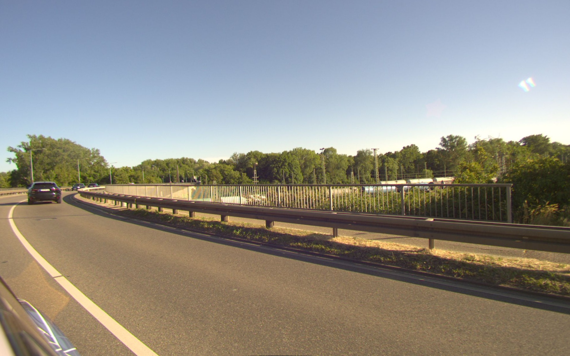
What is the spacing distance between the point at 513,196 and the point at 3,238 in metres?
13.5

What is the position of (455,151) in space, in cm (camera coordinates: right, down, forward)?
(689, -97, 1163)

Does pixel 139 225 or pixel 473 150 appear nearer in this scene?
pixel 139 225

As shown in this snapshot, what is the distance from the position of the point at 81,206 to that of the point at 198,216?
12828 millimetres

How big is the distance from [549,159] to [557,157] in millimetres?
141

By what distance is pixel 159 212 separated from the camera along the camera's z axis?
11.8 meters

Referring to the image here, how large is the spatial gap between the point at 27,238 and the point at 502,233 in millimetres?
10647

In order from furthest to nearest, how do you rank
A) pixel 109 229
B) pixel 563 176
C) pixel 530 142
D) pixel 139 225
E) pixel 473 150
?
1. pixel 473 150
2. pixel 139 225
3. pixel 109 229
4. pixel 530 142
5. pixel 563 176

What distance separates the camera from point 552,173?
6946mm

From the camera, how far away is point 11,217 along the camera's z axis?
1357 centimetres

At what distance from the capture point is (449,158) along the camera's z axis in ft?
37.7

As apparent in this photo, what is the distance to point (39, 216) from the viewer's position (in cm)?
1365

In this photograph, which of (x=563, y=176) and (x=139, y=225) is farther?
(x=139, y=225)

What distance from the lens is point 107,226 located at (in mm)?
10035

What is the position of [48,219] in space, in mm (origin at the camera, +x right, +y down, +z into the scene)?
(-9855, 1744, 12569)

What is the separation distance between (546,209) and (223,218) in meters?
8.17

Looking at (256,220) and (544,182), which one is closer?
(544,182)

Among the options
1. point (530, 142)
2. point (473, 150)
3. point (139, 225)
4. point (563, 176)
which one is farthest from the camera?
point (473, 150)

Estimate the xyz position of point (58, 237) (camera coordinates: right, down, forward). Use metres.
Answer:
(-5.93, 1.58, 7.92)

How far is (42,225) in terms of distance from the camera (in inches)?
417

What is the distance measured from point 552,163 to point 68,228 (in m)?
13.8

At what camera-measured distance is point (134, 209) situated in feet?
43.9

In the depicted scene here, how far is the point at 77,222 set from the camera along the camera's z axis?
11096mm
